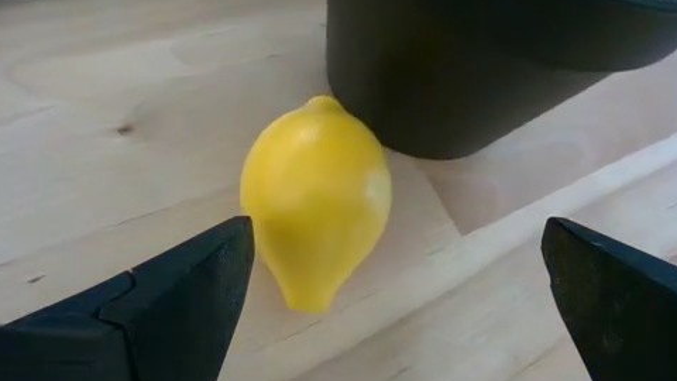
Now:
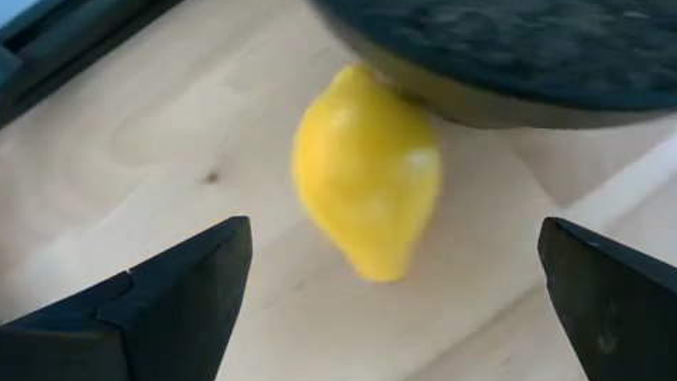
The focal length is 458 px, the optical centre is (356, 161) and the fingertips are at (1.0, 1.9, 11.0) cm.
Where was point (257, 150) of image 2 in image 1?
[185, 117]
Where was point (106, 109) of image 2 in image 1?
[20, 36]
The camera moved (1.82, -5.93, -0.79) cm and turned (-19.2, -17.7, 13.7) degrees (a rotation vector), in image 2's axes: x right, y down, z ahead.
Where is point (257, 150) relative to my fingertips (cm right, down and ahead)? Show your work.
Match in image 1: (185, 117)
Lens distortion: small
Without the rotation = (185, 117) rotated by (19.2, 17.7, -13.7) degrees = (303, -13)
Disparity in y = -13 - 150 = -163 px
Pixels from centre = -13 - 161 = -174 px
Depth = (focal length * move down - pixels from centre * move ahead) / disparity = (458 * (-5.93) - (-174) * (-0.79)) / (-163) = (-2715.94 - 137.46) / (-163) = -2853.4 / (-163) = 17.5 cm
Right of the camera = (x - centre x) * depth / focal length = (257 - 356) * 17.5 / 458 = -3.8 cm
Down from the camera = (y - centre y) * depth / focal length = (150 - 161) * 17.5 / 458 = -0.4 cm
From the fingertips = (right, down, depth) - fingertips = (-3.8, -0.4, 17.5) - (1.0, 1.9, 11.0) = (-4.8, -2.3, 6.5) cm
If I closed now, would that point be between the fingertips? no
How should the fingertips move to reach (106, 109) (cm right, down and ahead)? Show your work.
Match in image 1: (20, 36)
Lens distortion: small
Without the rotation = (20, 36) rotated by (19.2, 17.7, -13.7) degrees = (142, -44)
Disparity in y = -44 - 109 = -153 px
Pixels from centre = -44 - 161 = -205 px
Depth = (focal length * move down - pixels from centre * move ahead) / disparity = (458 * (-5.93) - (-205) * (-0.79)) / (-153) = (-2715.94 - 161.95) / (-153) = -2877.89 / (-153) = 18.8 cm
Right of the camera = (x - centre x) * depth / focal length = (106 - 356) * 18.8 / 458 = -10.3 cm
Down from the camera = (y - centre y) * depth / focal length = (109 - 161) * 18.8 / 458 = -2.1 cm
From the fingertips = (right, down, depth) - fingertips = (-10.3, -2.1, 18.8) - (1.0, 1.9, 11.0) = (-11.3, -4.0, 7.8) cm
If I closed now, would that point be between the fingertips? no
